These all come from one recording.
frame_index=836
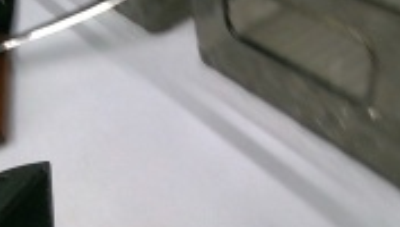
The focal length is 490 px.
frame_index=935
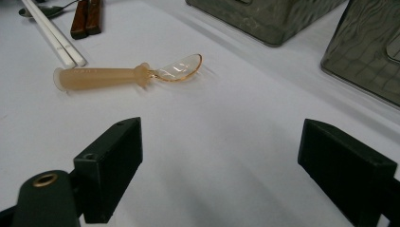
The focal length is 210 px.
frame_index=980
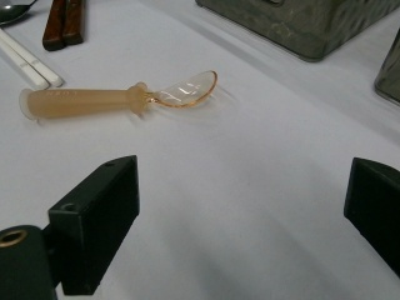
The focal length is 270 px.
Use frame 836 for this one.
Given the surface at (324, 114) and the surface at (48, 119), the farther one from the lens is the surface at (48, 119).
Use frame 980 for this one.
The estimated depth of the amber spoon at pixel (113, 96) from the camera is 18.4 cm.
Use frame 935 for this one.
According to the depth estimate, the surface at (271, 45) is 20.3 cm from the camera.
